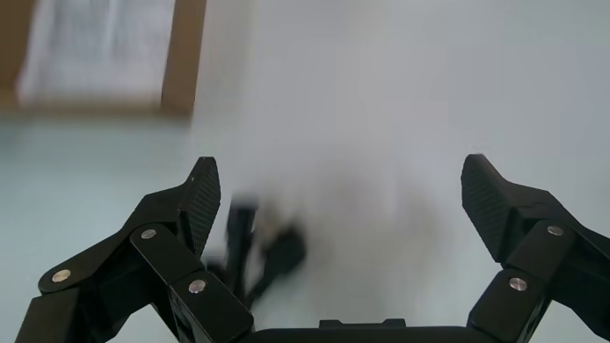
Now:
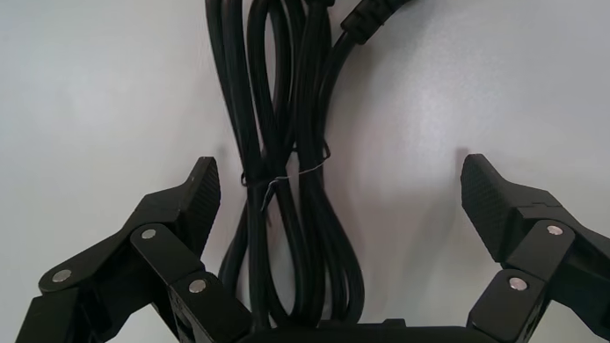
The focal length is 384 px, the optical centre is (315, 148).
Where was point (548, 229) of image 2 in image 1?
on the gripper
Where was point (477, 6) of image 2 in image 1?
[318, 271]
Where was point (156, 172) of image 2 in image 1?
out of view
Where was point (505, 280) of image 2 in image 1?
on the gripper
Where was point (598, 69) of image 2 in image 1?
[388, 307]
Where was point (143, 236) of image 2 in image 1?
on the gripper
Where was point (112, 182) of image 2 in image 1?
out of view
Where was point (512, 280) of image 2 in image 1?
on the gripper
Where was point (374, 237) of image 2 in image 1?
out of view
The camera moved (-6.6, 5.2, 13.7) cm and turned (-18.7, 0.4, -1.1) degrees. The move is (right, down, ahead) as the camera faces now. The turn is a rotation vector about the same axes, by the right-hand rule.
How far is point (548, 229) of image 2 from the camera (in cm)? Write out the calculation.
Same point in image 1: it moves with the camera, so can't triangulate
Depth by eye ≈ 10.3 cm
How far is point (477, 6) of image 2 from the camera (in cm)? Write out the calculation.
Same point in image 1: (318, 271)
Lens distortion: small
Corrected for the turn = (318, 271) rotated by (18.7, -0.4, 1.1) degrees = (314, 142)
Parallax in x = 314 − 477 = -163 px
Pixels from centre = 314 − 315 = -1 px
Depth = (focal length × move right − pixels from centre × move ahead) ÷ parallax = (384 × (-6.6) − (-1) × 13.7) ÷ (-163) = (-2534.4 − (-13.7)) ÷ (-163) = -2520.7 ÷ (-163) = 15.5 cm
